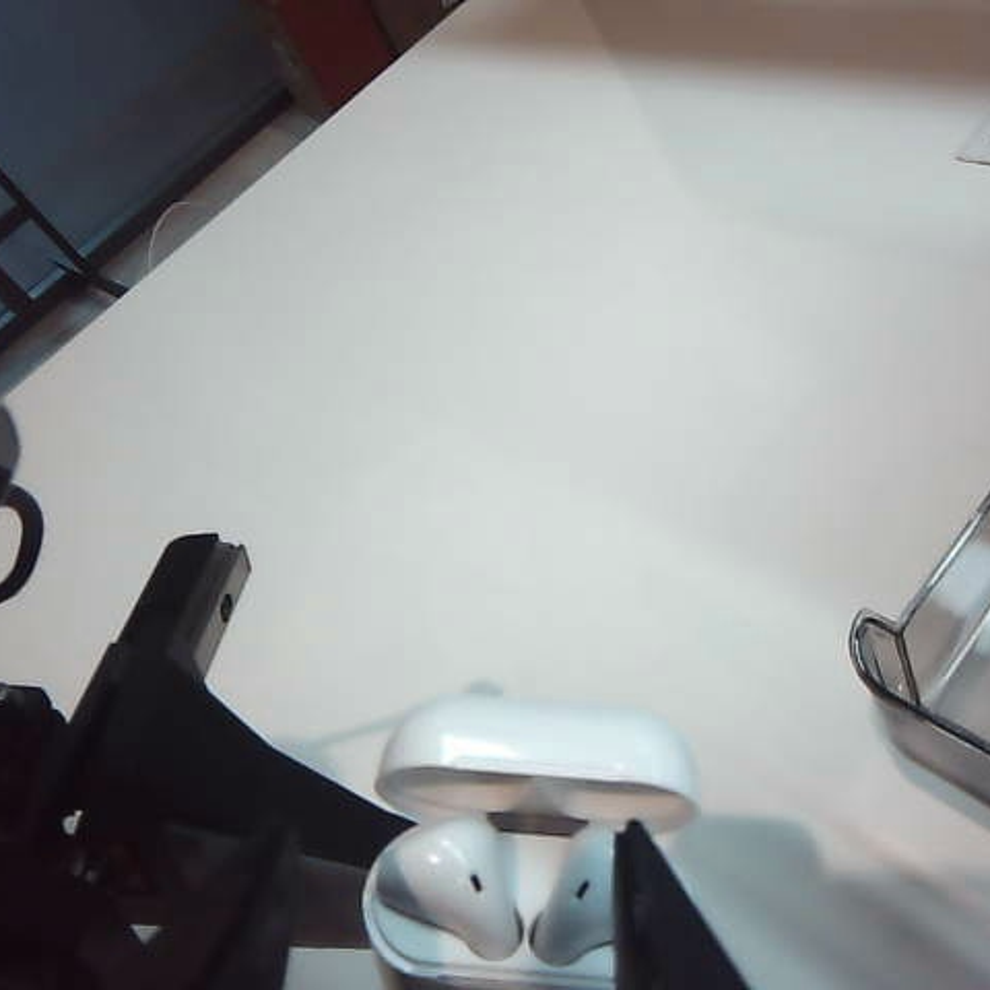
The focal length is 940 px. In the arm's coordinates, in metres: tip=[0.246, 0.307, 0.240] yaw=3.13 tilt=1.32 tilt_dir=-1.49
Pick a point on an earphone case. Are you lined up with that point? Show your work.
Earphone case: pixel (531, 856)
Spot straight below the gripper: (557, 953)
Gap right in the image ≈ -0.004 m
Gap up in the image ≈ 0.013 m
Image right, in the arm's axes = (cos(yaw), sin(yaw)) = (cos(3.13), sin(3.13)) = (-1.000, 0.012)
Image up, in the arm's axes = (-sin(yaw), cos(yaw)) = (-0.012, -1.000)
Move = gap right × image right + gap up × image up = -0.004 × (-1.000, 0.012) + 0.013 × (-0.012, -1.000) = (0.004, -0.013) m
New position = tip + move = (0.246, 0.307) + (0.004, -0.013) = (0.250, 0.294) m
Distance to move = √(0.004² + (-0.013)²) = 0.014 m
Lined up (within 0.02 m)? 0.014 < 0.02, so yes
